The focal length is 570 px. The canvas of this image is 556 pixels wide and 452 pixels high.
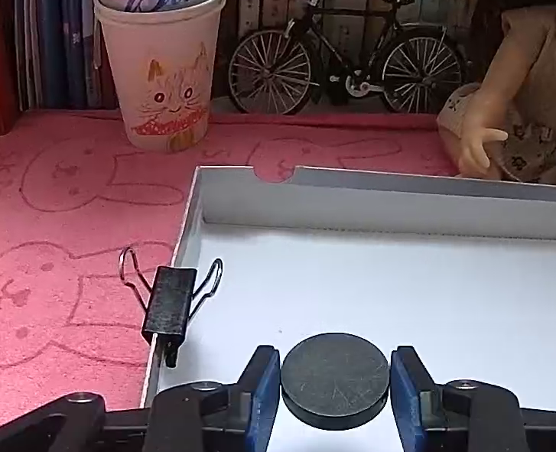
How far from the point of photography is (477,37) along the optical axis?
1.132 ft

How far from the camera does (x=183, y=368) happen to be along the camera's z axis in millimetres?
214

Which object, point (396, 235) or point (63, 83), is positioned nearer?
point (396, 235)

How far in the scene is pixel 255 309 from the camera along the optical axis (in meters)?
0.24

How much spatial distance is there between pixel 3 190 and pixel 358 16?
0.851 ft

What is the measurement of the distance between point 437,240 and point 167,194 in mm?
147

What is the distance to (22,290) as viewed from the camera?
0.25m

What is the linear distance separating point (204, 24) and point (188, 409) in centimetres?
25.0

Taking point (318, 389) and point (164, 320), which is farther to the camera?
point (164, 320)

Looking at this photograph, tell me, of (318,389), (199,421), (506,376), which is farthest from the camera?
(506,376)

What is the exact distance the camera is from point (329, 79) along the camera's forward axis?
1.271 feet

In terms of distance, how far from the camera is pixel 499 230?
28.7cm

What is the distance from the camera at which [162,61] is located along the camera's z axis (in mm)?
300

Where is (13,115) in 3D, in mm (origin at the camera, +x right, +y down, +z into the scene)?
(-189, -77, 369)

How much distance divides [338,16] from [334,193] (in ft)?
0.53

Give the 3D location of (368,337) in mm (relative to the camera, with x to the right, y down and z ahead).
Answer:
(37, 47, 235)

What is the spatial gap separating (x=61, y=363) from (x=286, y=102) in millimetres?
236

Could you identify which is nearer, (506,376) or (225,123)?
(506,376)

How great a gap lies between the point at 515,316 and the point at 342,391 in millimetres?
135

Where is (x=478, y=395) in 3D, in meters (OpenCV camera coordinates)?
(0.036, 0.031, 0.097)

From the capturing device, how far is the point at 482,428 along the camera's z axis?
8.4 centimetres

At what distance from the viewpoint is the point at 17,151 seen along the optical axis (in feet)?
1.13

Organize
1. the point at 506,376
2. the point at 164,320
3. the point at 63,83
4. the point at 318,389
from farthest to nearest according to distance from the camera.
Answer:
the point at 63,83
the point at 506,376
the point at 164,320
the point at 318,389
